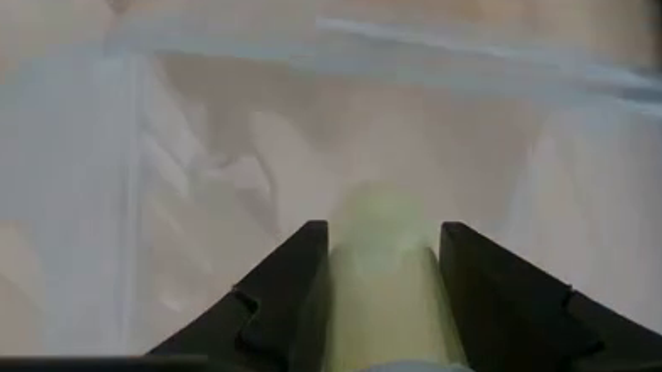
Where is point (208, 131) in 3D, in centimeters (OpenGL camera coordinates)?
(-3.4, 1.6, -15.4)

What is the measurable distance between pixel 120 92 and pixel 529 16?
0.396 ft

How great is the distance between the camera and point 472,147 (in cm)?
17.5

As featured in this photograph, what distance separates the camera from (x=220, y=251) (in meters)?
0.175

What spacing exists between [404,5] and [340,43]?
0.84 inches

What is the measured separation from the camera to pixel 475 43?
0.159 metres

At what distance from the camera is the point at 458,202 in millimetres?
184

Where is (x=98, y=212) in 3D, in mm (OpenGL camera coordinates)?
(-68, -7, -162)

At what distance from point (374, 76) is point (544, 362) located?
0.105m

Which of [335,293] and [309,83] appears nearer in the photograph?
[335,293]

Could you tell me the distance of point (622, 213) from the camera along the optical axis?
8.28 inches

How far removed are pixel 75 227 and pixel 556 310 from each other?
0.139m

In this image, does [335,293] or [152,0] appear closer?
[335,293]

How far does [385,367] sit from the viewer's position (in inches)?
2.58

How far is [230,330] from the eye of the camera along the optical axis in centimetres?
6.5

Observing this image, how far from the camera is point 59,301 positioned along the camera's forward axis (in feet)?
0.576

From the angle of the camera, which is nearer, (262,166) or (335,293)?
(335,293)
